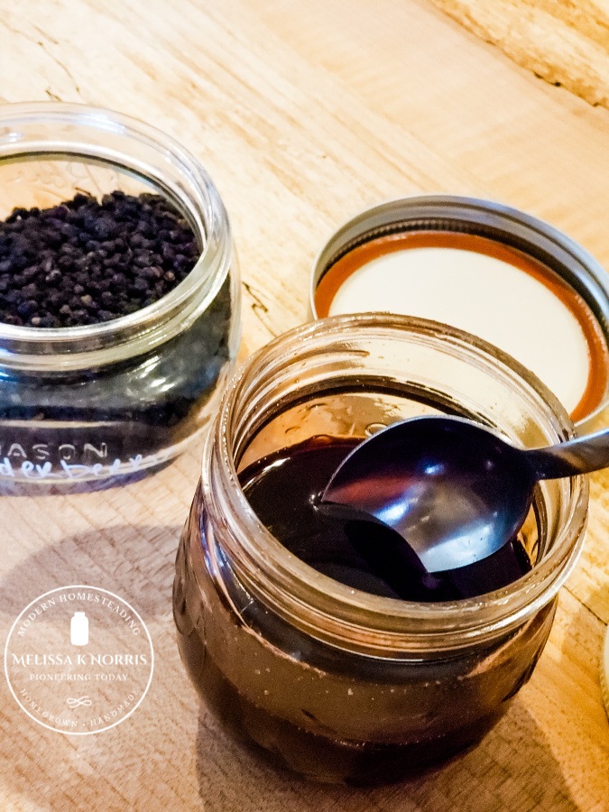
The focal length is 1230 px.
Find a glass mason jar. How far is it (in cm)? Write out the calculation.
Pixel: (328, 628)
Edges: (328, 779), (401, 318)
Size in pixels = sqrt((401 - 328)^2 + (779 - 318)^2) = 467 px
Physical size ≈ 10.7 cm
Depth = focal length * physical size / size in pixels = 1230 * 10.7 / 467 = 28.2 cm
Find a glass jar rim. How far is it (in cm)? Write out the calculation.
Pixel: (356, 605)
Edges: (218, 419), (530, 613)
Size in pixels = sqrt((530 - 218)^2 + (613 - 419)^2) = 367 px
Physical size ≈ 7.8 cm
Depth = focal length * physical size / size in pixels = 1230 * 7.8 / 367 = 26.1 cm
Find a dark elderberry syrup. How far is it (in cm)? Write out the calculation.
Pixel: (358, 540)
Edges: (242, 473), (485, 592)
Size in pixels = sqrt((485 - 242)^2 + (592 - 473)^2) = 271 px
Physical size ≈ 6.6 cm
Depth = focal length * physical size / size in pixels = 1230 * 6.6 / 271 = 30.0 cm
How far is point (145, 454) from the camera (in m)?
0.374
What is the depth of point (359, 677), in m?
0.269
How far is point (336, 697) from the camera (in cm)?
27.1
